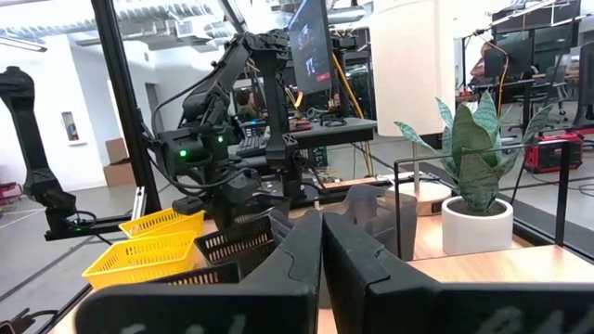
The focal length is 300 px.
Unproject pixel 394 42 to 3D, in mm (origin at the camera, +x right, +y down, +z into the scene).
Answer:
(180, -227, 536)

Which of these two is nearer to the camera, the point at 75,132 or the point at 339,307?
the point at 339,307

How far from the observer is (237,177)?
0.556 meters

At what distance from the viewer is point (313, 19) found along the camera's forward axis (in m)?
1.212

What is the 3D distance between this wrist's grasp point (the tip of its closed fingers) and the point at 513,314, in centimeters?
7.5

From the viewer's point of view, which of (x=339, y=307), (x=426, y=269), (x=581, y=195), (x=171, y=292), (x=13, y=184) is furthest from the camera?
(x=13, y=184)

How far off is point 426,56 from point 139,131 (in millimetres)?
618

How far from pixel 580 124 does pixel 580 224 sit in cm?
191.3

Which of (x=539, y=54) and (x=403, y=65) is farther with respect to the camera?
(x=539, y=54)

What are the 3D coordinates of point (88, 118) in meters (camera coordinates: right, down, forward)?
(-2.663, -0.656, 3.863)

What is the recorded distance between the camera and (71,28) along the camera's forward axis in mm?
3692

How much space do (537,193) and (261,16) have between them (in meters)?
3.789

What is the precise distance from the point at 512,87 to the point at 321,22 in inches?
138.49

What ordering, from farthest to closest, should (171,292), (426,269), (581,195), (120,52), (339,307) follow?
(581,195)
(120,52)
(426,269)
(339,307)
(171,292)

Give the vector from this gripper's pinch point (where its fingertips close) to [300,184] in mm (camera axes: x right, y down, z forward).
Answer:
(4, 20, 647)

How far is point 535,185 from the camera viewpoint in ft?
9.082

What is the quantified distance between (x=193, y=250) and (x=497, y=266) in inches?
17.75

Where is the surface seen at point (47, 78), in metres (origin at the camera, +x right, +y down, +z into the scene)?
(-3.123, -1.148, 3.774)

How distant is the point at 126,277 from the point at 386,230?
0.389 metres

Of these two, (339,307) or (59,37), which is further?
(59,37)

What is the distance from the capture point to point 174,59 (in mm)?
4364

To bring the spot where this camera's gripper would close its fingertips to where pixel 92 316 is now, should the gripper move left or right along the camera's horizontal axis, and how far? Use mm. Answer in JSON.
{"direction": "left", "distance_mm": 36}

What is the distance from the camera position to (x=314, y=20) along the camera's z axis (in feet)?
3.940

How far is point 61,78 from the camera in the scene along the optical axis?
12.420ft

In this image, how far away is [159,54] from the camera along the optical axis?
14.203 ft

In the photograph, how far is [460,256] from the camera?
386 mm

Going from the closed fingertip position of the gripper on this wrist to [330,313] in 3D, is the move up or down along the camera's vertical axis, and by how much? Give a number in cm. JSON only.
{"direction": "down", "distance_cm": 16.1}
